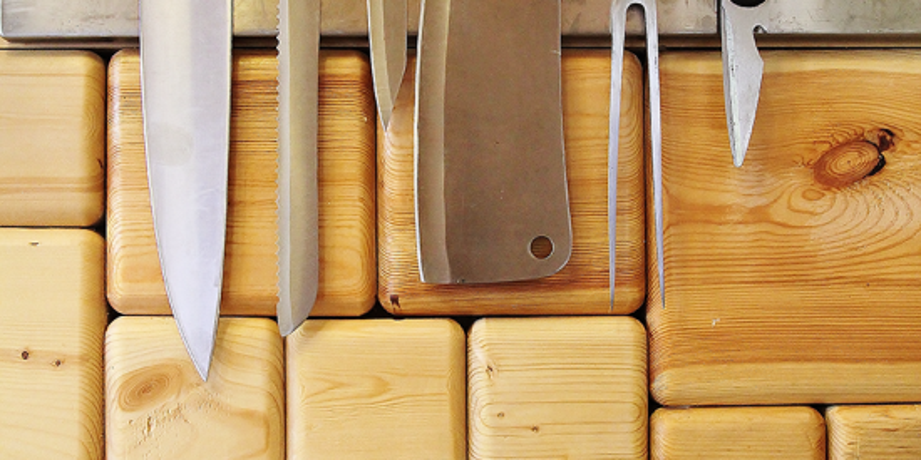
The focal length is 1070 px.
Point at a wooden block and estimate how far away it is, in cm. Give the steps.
Pixel: (253, 191)
Edge pixels: (109, 214), (374, 171)
Size in the image = √((374 - 109)² + (214 - 171)²) = 268 px
Real size ≈ 14.7 cm
Depth = focal length · real size / size in the image = 1070 · 14.7 / 268 = 58.7 cm
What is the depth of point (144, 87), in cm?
56.7
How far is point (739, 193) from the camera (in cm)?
59.3
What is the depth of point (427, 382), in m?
0.58
